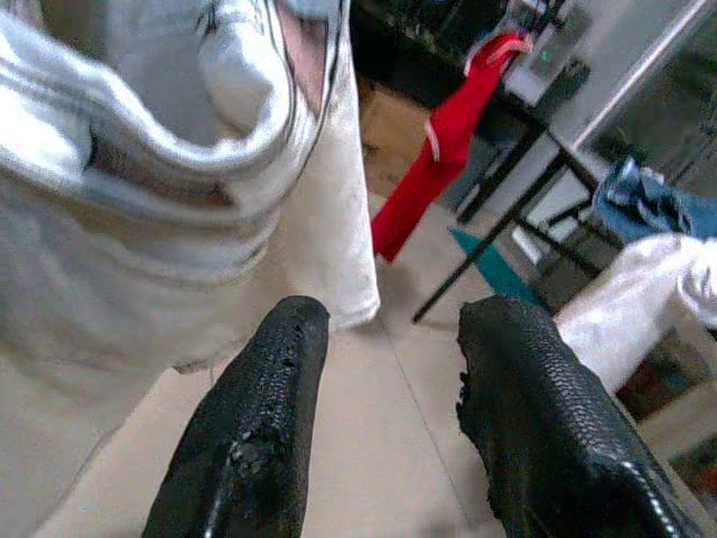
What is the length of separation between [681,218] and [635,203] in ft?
0.240

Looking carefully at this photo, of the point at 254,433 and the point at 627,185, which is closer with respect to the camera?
the point at 254,433

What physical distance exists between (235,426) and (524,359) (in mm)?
44

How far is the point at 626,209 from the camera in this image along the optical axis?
2.274 feet

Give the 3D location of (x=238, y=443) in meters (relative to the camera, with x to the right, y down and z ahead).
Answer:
(-0.015, 0.023, 0.058)

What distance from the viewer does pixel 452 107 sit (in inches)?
36.08

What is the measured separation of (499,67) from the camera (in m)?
0.911

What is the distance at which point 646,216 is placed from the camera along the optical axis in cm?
66.2

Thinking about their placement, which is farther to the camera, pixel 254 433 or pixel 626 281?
pixel 626 281

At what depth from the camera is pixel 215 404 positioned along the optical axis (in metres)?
0.064

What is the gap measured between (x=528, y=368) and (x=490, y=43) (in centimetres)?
103.3

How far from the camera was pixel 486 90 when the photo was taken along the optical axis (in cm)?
91.1

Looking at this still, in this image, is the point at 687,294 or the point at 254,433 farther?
the point at 687,294

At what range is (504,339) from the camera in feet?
0.253

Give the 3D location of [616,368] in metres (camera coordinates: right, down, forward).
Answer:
(0.325, 0.129, 0.567)

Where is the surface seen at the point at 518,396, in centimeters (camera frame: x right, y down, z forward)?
(2.4, 2.0, 6.8)

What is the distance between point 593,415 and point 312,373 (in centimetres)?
4.4

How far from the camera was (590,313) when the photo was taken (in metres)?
0.590

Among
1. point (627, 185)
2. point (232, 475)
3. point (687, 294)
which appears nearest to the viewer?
point (232, 475)

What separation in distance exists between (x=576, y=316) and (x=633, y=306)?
7.0cm

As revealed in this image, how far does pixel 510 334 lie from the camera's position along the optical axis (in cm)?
7.7

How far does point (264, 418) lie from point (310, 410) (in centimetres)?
1.6

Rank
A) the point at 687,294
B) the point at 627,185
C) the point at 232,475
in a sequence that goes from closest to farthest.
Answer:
1. the point at 232,475
2. the point at 687,294
3. the point at 627,185
